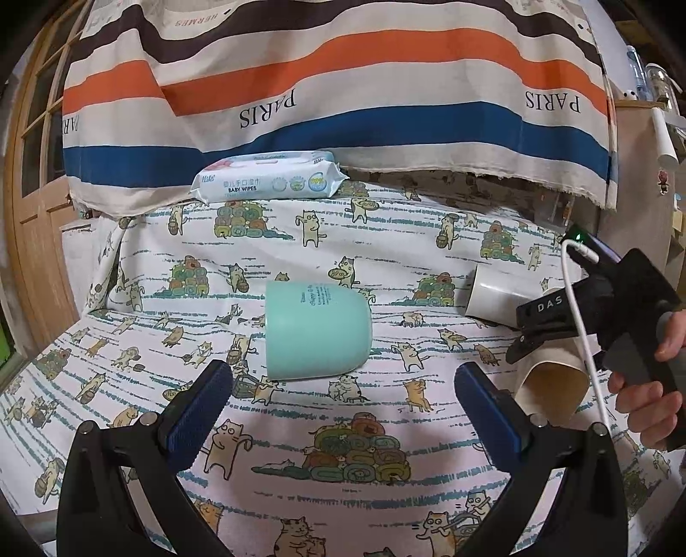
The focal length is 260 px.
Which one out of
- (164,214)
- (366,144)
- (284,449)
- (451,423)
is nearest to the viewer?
(284,449)

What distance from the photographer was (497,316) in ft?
1.091

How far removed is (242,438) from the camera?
0.167 metres

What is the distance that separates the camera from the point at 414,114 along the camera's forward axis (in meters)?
0.325

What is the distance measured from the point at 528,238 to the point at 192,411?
0.498 meters

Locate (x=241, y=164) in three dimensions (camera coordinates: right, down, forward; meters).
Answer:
(-0.140, -0.171, 0.323)

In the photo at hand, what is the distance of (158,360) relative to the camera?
23.6 centimetres

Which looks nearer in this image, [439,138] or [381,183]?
[439,138]

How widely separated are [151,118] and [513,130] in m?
0.541

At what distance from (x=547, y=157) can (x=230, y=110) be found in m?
0.548

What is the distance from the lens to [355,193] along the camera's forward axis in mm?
421

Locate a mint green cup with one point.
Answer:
(316, 331)

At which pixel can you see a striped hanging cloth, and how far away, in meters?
(343,86), 0.318 meters

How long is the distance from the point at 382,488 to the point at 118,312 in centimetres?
43.3

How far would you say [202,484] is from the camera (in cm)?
12.3

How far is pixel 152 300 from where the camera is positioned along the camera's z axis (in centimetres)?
35.9

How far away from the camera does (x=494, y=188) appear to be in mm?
493

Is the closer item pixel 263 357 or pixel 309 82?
pixel 263 357

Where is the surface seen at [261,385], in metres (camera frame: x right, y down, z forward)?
(-0.074, 0.092, 0.226)

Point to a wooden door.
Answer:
[34,193]
